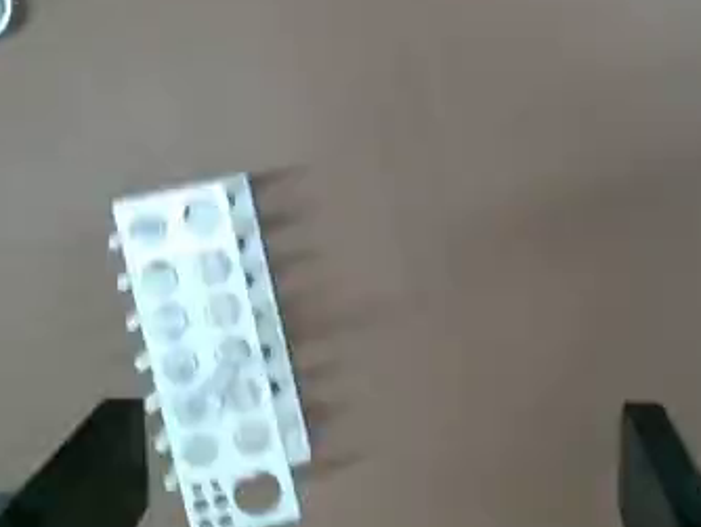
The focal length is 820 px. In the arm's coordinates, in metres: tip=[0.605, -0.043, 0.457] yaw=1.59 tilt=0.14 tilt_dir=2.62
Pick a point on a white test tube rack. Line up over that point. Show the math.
White test tube rack: at (208, 357)
Where the gripper would land: (387, 213)
Offset right in the picture ≈ -0.113 m
Offset up in the picture ≈ -0.082 m
Picture right, in the arm's axes = (cos(yaw), sin(yaw)) = (cos(1.59), sin(1.59)) = (-0.019, 1.000)
Picture up, in the arm's axes = (-sin(yaw), cos(yaw)) = (-1.000, -0.019)
Move = offset right × picture right + offset up × picture up = -0.113 × (-0.019, 1.000) + (-0.082) × (-1.000, -0.019) = (0.084, -0.111) m
Goal = tip + move = (0.605, -0.043) + (0.084, -0.111) = (0.689, -0.154) m
Distance to move = √(0.084² + (-0.111)²) = 0.139 m
Lined up before the move (within 0.02 m)? 0.139 ≥ 0.02, so no
